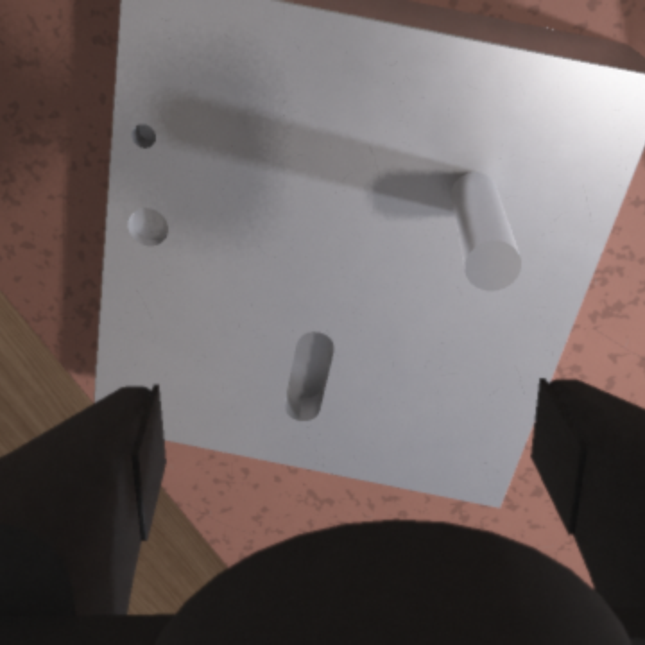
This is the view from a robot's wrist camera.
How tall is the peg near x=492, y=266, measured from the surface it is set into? approximately 6 cm
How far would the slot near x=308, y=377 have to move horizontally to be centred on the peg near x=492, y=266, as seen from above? approximately 10 cm
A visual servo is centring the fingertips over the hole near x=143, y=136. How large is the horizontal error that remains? approximately 8 cm
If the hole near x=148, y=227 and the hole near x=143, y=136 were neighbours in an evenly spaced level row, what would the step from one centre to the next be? approximately 3 cm
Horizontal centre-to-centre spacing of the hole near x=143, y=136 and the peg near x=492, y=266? approximately 12 cm
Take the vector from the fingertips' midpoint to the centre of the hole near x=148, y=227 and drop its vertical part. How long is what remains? approximately 8 cm
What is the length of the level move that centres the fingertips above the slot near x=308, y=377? approximately 9 cm
